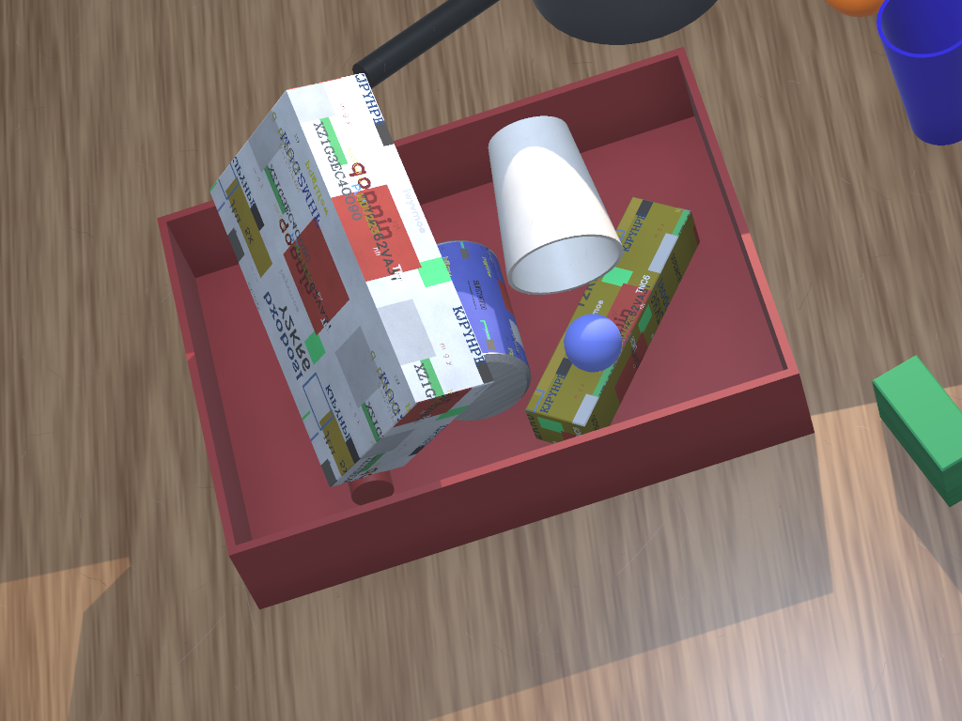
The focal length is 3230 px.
Input: I want to know how far the cup at (549, 209) is from the camera. No need to be exact.
Output: From the lens, the cup at (549, 209) is about 7 feet away.
Input: Please report the distance between the lens and the surface at (454, 38). No need to be exact.
Output: The surface at (454, 38) sits 8 feet from the camera.
Input: Please report the distance between the lens and the box at (349, 280). No need to be exact.
Output: In camera coordinates, the box at (349, 280) has a depth of 7 feet.
